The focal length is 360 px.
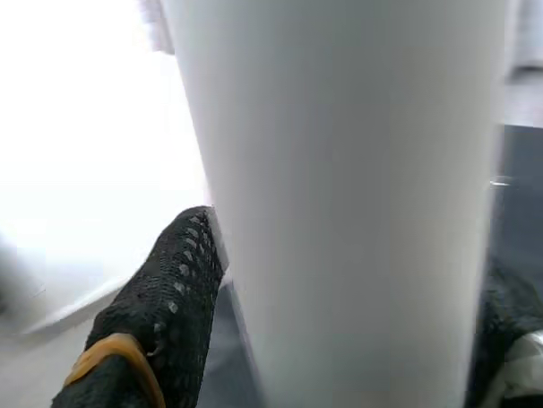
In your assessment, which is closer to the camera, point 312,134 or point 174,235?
point 312,134

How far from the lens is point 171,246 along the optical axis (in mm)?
70

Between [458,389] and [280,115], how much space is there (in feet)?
0.182

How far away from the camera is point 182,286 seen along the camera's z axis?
2.51 inches

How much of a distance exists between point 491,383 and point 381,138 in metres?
0.045

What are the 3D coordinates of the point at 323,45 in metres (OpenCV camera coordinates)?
(0.006, -0.019, 0.044)

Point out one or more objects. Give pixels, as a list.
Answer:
- leg (347, 195)

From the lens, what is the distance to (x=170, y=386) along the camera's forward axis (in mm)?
61

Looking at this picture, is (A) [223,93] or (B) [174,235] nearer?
(A) [223,93]

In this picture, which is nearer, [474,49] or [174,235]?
[474,49]

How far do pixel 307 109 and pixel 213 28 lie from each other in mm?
17

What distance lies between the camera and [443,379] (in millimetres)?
60

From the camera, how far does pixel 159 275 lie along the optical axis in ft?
0.210

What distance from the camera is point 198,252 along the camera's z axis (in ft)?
0.233

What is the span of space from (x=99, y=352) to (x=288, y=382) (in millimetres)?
32

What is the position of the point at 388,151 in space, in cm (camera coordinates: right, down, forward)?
(1.6, -0.7, 4.8)

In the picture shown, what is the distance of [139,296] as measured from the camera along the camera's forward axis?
0.200 ft

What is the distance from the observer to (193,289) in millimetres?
65
